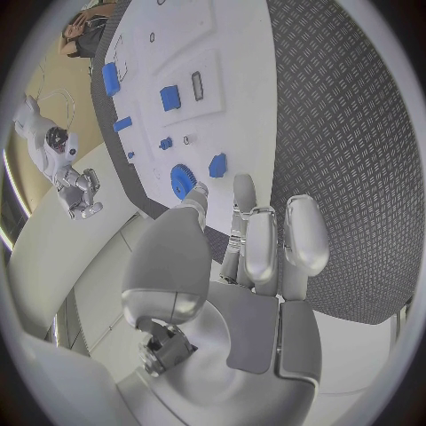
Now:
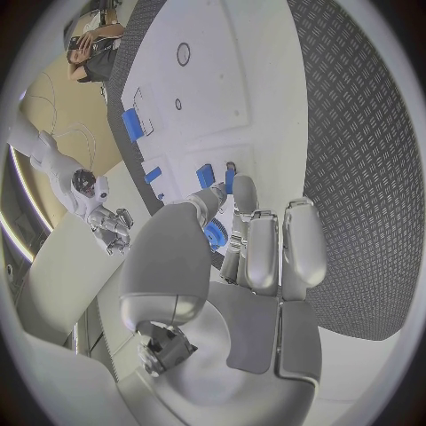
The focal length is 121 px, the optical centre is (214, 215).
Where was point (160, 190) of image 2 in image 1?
[130, 147]
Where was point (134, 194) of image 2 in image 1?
[113, 179]
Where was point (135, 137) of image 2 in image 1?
[111, 88]
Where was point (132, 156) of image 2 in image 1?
[109, 124]
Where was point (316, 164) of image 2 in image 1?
[287, 61]
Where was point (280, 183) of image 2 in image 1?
[248, 84]
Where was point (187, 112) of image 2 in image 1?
[159, 42]
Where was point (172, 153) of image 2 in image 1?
[143, 95]
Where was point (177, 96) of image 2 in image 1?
[153, 31]
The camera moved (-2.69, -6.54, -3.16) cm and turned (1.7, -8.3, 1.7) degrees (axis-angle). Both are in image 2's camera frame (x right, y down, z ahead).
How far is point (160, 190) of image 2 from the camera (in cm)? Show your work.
In image 1: (130, 147)
Lens distortion: too large to triangulate
Depth by eye ~ 31.6 cm
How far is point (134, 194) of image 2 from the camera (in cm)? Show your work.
In image 1: (113, 179)
Lens distortion: too large to triangulate
Depth by eye ~ 139.2 cm
